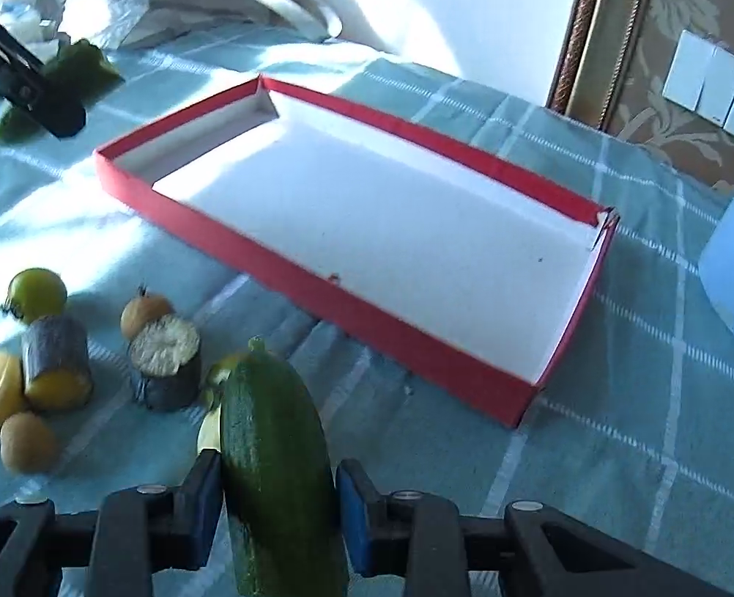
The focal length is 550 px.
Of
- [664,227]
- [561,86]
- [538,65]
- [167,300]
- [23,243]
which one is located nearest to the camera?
[167,300]

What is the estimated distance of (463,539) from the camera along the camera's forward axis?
0.079 metres

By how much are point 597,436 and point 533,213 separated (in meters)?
0.178

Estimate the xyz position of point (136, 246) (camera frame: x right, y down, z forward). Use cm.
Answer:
(-14.2, -3.4, 31.9)

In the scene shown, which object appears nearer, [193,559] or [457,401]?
[193,559]

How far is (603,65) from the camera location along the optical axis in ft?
1.863

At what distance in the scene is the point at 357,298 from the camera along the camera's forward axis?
26.6 centimetres

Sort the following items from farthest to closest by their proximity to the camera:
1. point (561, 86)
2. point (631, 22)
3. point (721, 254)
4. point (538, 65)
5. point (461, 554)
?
point (538, 65) > point (561, 86) > point (631, 22) > point (721, 254) > point (461, 554)

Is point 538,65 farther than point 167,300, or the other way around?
point 538,65

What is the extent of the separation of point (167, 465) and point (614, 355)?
26.3 cm

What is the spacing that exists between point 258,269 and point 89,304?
0.327 ft

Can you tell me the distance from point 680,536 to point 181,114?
432 mm

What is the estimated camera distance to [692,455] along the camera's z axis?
26.9 cm

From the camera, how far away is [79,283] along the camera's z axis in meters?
0.291

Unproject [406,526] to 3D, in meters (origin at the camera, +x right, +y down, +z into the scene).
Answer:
(0.008, 0.041, 0.094)

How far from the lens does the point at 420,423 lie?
262mm

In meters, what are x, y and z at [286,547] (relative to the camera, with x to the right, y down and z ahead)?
(-0.017, 0.058, 0.117)

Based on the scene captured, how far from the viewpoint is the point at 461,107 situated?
1.732ft

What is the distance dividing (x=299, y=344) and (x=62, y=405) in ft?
0.408

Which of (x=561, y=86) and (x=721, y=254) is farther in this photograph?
(x=561, y=86)

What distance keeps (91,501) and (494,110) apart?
1.667 ft

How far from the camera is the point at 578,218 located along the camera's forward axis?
14.72 inches

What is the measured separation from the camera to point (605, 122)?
61.0cm
